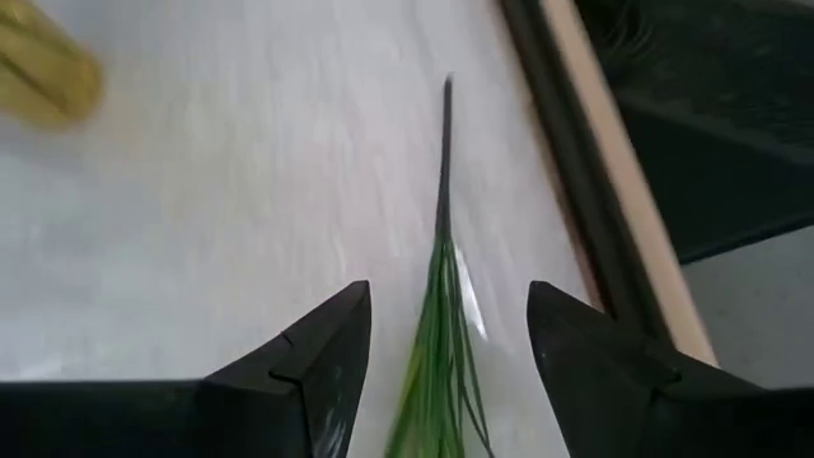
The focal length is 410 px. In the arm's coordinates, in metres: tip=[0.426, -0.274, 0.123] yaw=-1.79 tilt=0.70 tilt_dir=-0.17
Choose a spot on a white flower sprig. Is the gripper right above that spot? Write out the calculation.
White flower sprig: pixel (438, 337)
Where the gripper would land: (440, 335)
Gap right in the image ≈ -0.002 m
Gap up in the image ≈ 0.000 m
Image right, in the arm's axes = (cos(yaw), sin(yaw)) = (cos(-1.79), sin(-1.79)) = (-0.217, -0.976)
Image up, in the arm's axes = (-sin(yaw), cos(yaw)) = (0.976, -0.217)
Move = gap right × image right + gap up × image up = -0.002 × (-0.217, -0.976) + 0.000 × (0.976, -0.217) = (0.000, 0.002) m
Goal = tip + move = (0.426, -0.274) + (0.000, 0.002) = (0.426, -0.272) m
Length of the move = √(0.000² + 0.002²) = 0.002 m
Lined up (within 0.02 m)? 0.002 < 0.02, so yes
